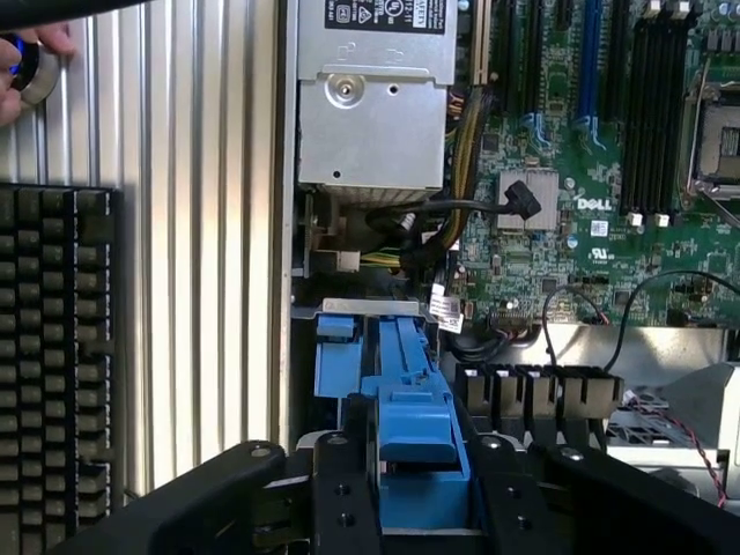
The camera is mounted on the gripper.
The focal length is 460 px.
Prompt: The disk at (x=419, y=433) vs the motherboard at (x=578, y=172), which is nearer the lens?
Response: The disk.

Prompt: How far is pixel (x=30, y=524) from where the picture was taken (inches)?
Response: 14 in.

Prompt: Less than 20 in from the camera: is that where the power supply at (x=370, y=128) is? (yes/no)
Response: Yes.

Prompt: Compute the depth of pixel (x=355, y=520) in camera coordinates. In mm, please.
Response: 76 mm.

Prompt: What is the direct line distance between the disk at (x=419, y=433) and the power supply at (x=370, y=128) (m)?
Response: 0.14 m.

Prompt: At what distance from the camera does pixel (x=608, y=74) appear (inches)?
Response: 13 in.

